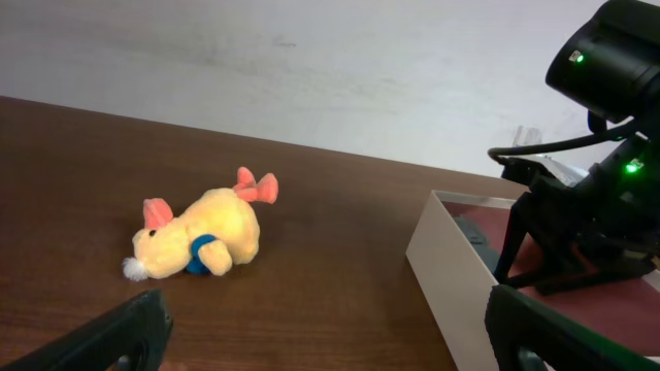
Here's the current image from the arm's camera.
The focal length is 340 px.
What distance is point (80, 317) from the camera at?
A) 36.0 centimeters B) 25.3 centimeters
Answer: B
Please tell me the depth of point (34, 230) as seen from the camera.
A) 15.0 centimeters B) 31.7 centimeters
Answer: B
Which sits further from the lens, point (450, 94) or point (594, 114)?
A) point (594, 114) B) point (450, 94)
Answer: B
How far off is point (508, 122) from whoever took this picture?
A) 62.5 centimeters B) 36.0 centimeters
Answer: A
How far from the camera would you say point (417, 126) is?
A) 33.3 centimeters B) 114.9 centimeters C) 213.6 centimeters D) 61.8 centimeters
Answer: D
